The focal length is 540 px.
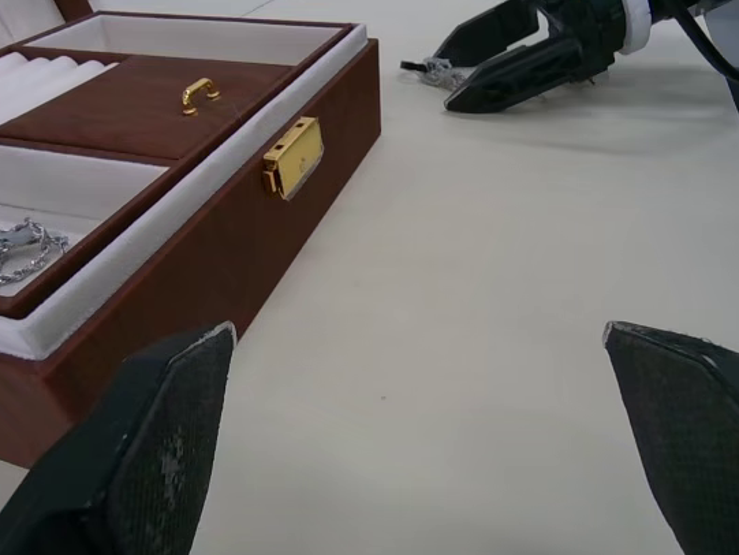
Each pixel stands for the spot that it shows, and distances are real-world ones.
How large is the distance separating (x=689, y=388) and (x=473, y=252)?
0.141 meters

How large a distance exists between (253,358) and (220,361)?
8.2 centimetres

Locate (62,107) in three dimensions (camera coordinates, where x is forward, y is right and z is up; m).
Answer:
(0.197, -0.113, 0.062)

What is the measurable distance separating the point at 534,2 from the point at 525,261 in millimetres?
194

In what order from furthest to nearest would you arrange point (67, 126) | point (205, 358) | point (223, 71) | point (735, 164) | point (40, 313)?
point (735, 164) > point (223, 71) > point (67, 126) > point (40, 313) > point (205, 358)

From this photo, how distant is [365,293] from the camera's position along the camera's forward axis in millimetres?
198

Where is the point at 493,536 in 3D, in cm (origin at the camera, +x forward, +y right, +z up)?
(12.6, 2.9, -6.1)

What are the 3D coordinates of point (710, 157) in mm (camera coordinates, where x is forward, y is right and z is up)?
(259, 166, 58)

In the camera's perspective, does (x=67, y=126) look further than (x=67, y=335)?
Yes

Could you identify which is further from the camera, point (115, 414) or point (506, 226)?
point (506, 226)

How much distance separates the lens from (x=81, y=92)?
0.208 metres

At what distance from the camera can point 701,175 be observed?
0.816 ft

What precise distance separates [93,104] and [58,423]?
12.7cm

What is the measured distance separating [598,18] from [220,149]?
0.220 m

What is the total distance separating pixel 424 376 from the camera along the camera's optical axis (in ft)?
0.548

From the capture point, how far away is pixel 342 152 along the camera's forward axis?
24.5 cm

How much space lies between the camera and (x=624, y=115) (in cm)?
29.6

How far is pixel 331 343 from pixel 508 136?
0.550ft

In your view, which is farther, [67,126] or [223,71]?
[223,71]

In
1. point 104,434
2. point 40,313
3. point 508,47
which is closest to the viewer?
point 104,434

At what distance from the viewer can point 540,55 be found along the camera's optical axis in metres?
0.284

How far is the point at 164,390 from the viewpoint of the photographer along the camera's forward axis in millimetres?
69

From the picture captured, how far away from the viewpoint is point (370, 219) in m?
0.235
